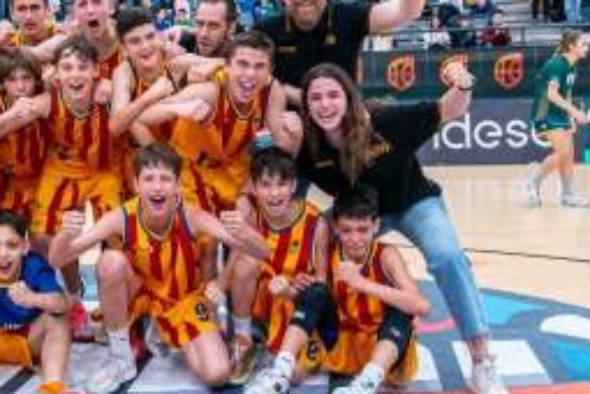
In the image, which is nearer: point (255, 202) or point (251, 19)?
point (255, 202)

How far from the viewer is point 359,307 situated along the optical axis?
14.8 feet

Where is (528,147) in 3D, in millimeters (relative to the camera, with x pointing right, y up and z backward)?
(3095, 658, -15421)

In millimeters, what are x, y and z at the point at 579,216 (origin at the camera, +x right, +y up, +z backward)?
(2432, -177, -9973)

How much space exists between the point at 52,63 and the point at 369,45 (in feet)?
40.4

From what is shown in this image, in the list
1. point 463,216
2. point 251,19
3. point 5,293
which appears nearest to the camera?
point 5,293

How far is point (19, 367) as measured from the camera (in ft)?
15.5

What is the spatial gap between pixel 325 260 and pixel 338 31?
3.39ft

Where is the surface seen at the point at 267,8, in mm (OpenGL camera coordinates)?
(-495, 3218, -19112)

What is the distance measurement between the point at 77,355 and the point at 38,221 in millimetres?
652

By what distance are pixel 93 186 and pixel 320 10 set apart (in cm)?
127

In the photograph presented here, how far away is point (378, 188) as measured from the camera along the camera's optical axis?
15.0 ft

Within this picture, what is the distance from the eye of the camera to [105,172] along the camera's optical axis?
5.02m

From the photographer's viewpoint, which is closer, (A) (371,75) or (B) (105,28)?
(B) (105,28)

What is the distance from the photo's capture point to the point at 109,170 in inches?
198

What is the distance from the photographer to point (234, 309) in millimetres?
4822

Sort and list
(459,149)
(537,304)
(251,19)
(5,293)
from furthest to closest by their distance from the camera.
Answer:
(251,19)
(459,149)
(537,304)
(5,293)

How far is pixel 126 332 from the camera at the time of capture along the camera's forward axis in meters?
4.63

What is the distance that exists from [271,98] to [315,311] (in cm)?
91

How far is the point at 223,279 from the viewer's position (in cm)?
479

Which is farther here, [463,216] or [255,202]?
[463,216]

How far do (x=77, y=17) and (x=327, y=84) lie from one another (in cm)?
138

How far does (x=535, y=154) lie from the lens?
15.4 meters
